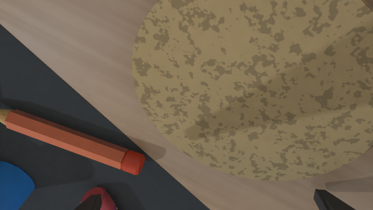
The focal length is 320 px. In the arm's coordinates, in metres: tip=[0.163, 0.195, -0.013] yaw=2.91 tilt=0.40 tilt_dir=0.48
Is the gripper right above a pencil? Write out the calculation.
Pencil: at (73, 141)
Where the gripper would land: (217, 165)
Gap right in the image ~ -0.071 m
Gap up in the image ~ 0.004 m
Image right, in the arm's axes = (cos(yaw), sin(yaw)) = (cos(2.91), sin(2.91)) = (-0.973, 0.230)
Image up, in the arm's axes = (-sin(yaw), cos(yaw)) = (-0.230, -0.973)
Move = gap right * image right + gap up * image up = -0.071 * (-0.973, 0.230) + 0.004 * (-0.230, -0.973) = (0.068, -0.020) m
New position = tip + move = (0.163, 0.195) + (0.068, -0.020) = (0.231, 0.175) m
Length of the move = sqrt(0.068**2 + (-0.020)**2) = 0.071 m
Lined up (within 0.02 m)? 0.071 >= 0.02, so no
